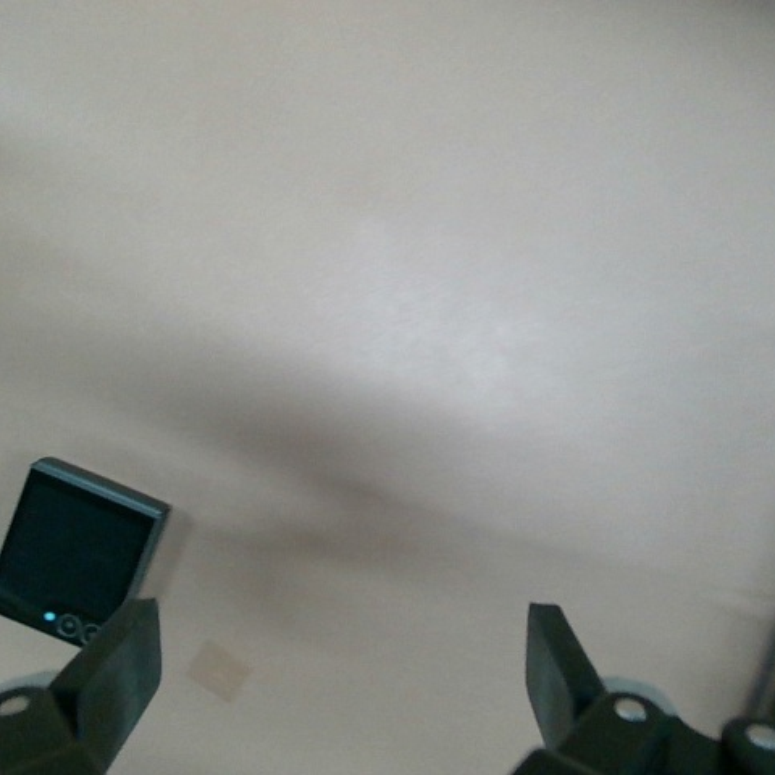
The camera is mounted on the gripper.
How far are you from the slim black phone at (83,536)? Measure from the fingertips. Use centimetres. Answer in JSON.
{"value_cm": 22.1}
